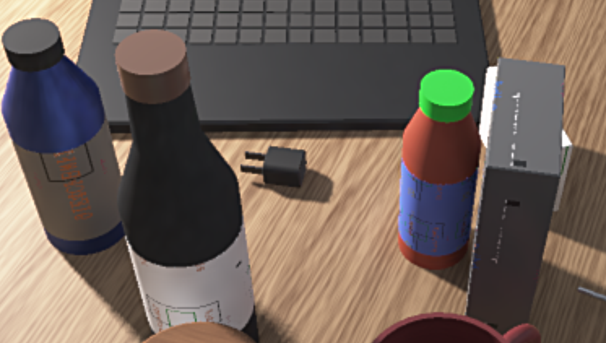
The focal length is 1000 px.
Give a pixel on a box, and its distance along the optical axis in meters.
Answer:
(517,192), 0.490 meters

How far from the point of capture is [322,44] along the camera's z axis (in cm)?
78.7

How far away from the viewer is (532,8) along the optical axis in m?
0.83

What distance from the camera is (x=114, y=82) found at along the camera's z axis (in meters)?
0.77

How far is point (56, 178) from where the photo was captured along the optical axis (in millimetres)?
618

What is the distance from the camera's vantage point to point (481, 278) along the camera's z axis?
546 mm

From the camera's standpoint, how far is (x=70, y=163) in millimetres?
611

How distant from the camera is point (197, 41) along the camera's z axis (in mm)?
792

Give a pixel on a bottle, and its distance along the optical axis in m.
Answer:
(439, 173), 0.582 m

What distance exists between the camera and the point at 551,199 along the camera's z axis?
1.600ft
